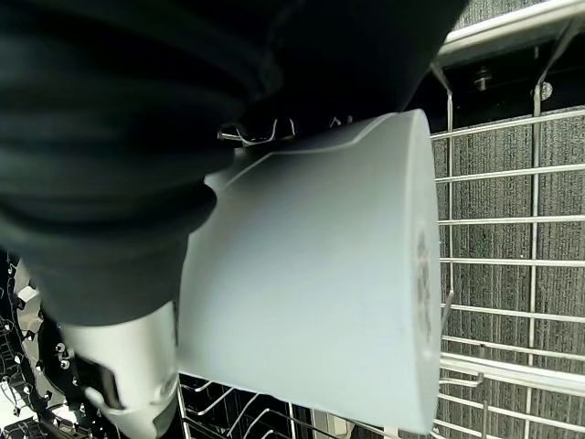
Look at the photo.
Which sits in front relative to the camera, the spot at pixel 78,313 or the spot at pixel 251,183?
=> The spot at pixel 78,313
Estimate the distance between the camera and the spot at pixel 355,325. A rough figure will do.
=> 8 centimeters
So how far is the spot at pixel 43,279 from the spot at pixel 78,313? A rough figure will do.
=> 1 centimeter
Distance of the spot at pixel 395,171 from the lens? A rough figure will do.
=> 7 centimeters
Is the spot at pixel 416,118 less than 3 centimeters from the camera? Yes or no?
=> No
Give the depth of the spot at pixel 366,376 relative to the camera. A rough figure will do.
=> 8 centimeters
